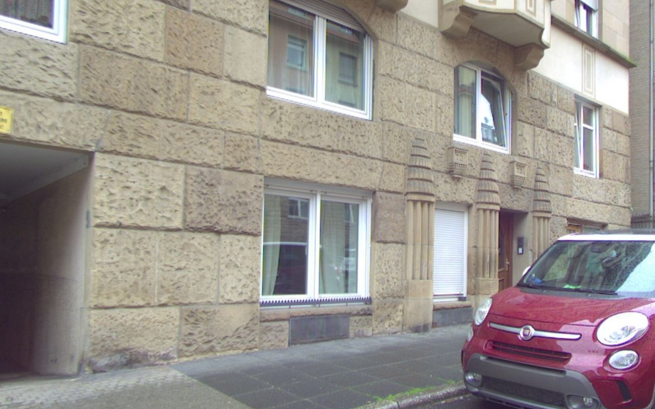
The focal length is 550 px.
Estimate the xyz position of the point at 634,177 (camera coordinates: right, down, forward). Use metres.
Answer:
(9.70, -0.82, 17.08)

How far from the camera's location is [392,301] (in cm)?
854

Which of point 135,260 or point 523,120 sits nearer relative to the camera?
point 135,260

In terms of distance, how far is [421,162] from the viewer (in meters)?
8.97

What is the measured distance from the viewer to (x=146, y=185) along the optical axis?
632 cm

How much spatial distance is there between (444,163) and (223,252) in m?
4.43

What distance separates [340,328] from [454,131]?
449 centimetres

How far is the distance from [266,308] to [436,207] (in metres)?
3.82

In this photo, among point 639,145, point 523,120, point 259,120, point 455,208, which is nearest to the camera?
point 259,120

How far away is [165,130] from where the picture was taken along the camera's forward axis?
650cm

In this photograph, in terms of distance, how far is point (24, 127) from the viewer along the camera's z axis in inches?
221

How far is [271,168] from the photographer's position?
290 inches

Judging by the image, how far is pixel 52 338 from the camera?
707cm

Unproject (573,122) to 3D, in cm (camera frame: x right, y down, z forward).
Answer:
(558, -179, 1238)

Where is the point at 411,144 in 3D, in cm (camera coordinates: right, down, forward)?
(139, -94, 902)

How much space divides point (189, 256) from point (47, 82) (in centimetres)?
228

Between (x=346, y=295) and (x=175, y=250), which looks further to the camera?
(x=346, y=295)

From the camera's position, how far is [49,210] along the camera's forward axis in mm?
7588

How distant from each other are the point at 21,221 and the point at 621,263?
8932mm

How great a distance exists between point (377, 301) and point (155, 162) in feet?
12.6

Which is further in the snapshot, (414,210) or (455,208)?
(455,208)

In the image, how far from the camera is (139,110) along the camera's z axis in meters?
6.35

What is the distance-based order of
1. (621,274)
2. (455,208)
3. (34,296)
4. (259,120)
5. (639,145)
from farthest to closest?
(639,145)
(455,208)
(34,296)
(259,120)
(621,274)
